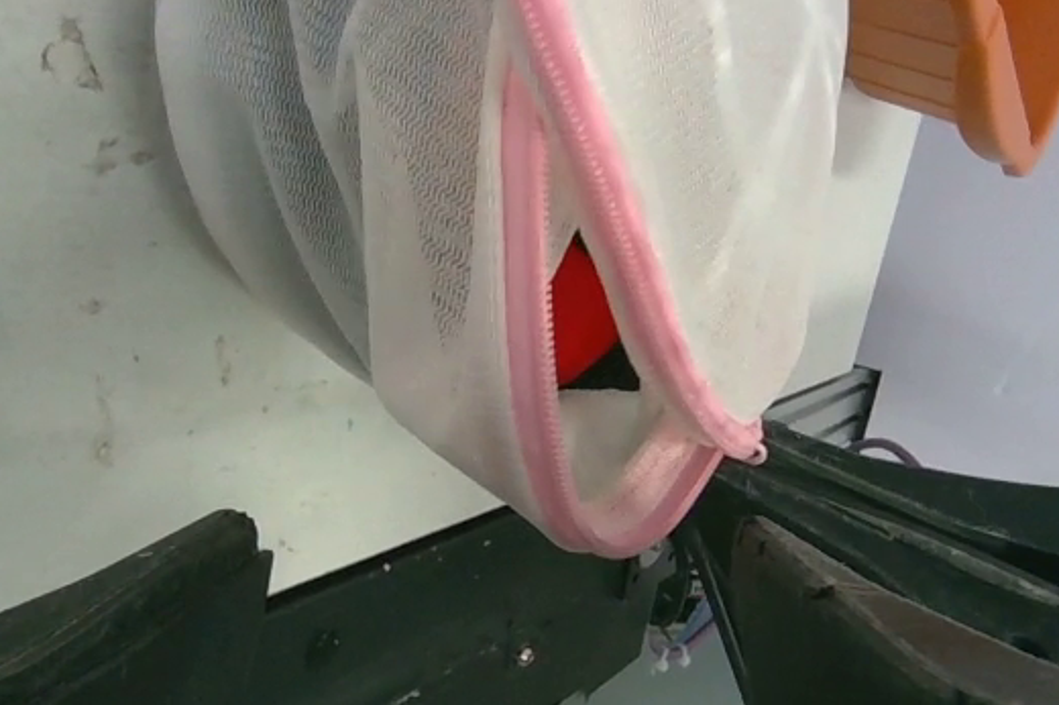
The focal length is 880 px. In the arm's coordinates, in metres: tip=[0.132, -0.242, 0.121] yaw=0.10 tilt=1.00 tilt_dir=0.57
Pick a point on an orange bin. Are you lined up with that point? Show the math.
Orange bin: pixel (974, 1)
Going straight down, the gripper lands at: (123, 367)
Offset right in the image ≈ 0.256 m
Offset up in the image ≈ 0.074 m
Image right, in the arm's axes = (cos(yaw), sin(yaw)) = (cos(0.10), sin(0.10)) = (0.995, 0.100)
Image up, in the arm's axes = (-sin(yaw), cos(yaw)) = (-0.100, 0.995)
Move = offset right × image right + offset up × image up = 0.256 × (0.995, 0.100) + 0.074 × (-0.100, 0.995) = (0.247, 0.099) m
Goal = tip + move = (0.132, -0.242) + (0.247, 0.099) = (0.379, -0.143) m
Distance to move = √(0.247² + 0.099²) = 0.266 m
Lined up (within 0.02 m)? 0.266 ≥ 0.02, so no
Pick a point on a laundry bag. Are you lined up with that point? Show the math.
Laundry bag: pixel (465, 98)
Going straight down, the gripper lands at: (123, 367)
Offset right in the image ≈ 0.006 m
Offset up in the image ≈ 0.068 m
Image right, in the arm's axes = (cos(yaw), sin(yaw)) = (cos(0.10), sin(0.10)) = (0.995, 0.100)
Image up, in the arm's axes = (-sin(yaw), cos(yaw)) = (-0.100, 0.995)
Move = offset right × image right + offset up × image up = 0.006 × (0.995, 0.100) + 0.068 × (-0.100, 0.995) = (-0.001, 0.068) m
Goal = tip + move = (0.132, -0.242) + (-0.001, 0.068) = (0.131, -0.174) m
Distance to move = √((-0.001)² + 0.068²) = 0.068 m
Lined up (within 0.02 m)? 0.068 ≥ 0.02, so no
